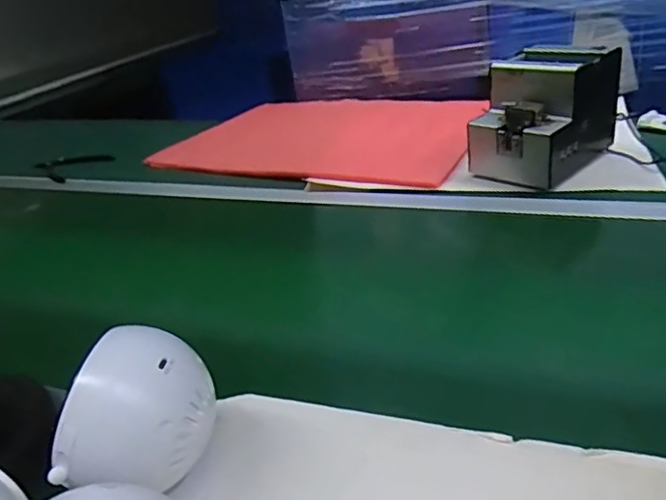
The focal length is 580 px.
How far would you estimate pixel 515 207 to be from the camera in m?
0.788

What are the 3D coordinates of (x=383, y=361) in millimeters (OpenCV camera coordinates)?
(127, 279, 1455)

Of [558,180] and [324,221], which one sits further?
[324,221]

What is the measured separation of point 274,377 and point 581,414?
28.48 inches

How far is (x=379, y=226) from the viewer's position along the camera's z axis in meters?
1.349

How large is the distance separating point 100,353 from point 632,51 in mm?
1022

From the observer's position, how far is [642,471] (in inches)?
14.59

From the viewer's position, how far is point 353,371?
1470 millimetres

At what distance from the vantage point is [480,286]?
1.332 meters

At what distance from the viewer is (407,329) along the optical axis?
56.07 inches

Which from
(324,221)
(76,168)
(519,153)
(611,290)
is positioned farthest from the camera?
(324,221)

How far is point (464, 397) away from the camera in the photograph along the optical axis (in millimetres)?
1408

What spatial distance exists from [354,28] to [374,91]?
0.419ft

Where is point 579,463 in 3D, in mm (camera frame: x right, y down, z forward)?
(161, 140, 380)

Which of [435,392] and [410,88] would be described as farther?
[435,392]

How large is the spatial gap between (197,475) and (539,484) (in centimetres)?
23.3

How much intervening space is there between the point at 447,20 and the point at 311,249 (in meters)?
0.588

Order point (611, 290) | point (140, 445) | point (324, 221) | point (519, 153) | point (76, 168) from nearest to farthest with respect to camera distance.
point (140, 445) < point (519, 153) < point (76, 168) < point (611, 290) < point (324, 221)

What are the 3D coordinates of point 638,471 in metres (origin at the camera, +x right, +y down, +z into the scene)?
(0.195, 0.141, 0.371)

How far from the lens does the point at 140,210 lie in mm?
1197

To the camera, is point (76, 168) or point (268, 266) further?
point (268, 266)

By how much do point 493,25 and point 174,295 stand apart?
0.877 metres

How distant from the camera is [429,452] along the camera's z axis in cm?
40.5
